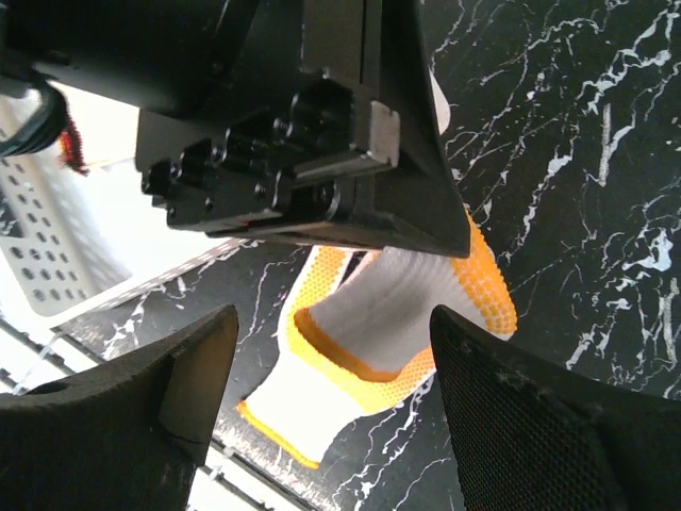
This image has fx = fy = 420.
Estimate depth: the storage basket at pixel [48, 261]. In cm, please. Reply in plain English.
The camera is separated from the storage basket at pixel [48, 261] by 27.5 cm.

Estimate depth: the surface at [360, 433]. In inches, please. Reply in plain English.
The surface at [360, 433] appears at a camera distance of 13.0 in.

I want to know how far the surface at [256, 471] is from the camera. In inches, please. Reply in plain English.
The distance from the camera to the surface at [256, 471] is 12.6 in.

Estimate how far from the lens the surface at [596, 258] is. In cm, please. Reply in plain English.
The surface at [596, 258] is at a depth of 37.0 cm.

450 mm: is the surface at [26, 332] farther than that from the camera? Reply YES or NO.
NO

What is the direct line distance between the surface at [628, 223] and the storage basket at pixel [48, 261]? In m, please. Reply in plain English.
The direct distance between the surface at [628, 223] and the storage basket at pixel [48, 261] works out to 0.471 m.

